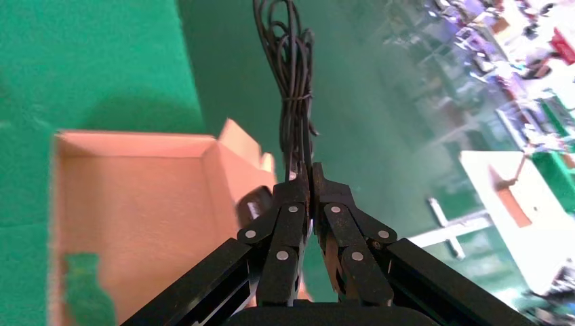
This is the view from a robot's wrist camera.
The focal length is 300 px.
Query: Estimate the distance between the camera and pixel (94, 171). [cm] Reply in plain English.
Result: Judging by eye, pixel (94, 171) is 35 centimeters from the camera.
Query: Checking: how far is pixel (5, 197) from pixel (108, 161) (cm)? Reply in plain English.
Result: Measured in 3D, the distance from pixel (5, 197) to pixel (108, 161) is 10 centimeters.
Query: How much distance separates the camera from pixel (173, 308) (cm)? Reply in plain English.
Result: Looking through the camera, pixel (173, 308) is about 7 centimeters away.
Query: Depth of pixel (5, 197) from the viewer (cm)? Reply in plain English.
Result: Pixel (5, 197) appears at a camera distance of 29 centimeters.
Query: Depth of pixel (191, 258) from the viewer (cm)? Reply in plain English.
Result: In this image, the depth of pixel (191, 258) is roughly 37 centimeters.
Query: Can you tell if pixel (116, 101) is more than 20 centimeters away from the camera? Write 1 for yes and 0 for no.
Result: 1
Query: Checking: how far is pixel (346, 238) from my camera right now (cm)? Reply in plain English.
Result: In camera coordinates, pixel (346, 238) has a depth of 10 centimeters.
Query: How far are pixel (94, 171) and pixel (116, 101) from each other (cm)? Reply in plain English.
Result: Between pixel (94, 171) and pixel (116, 101), the distance is 11 centimeters.
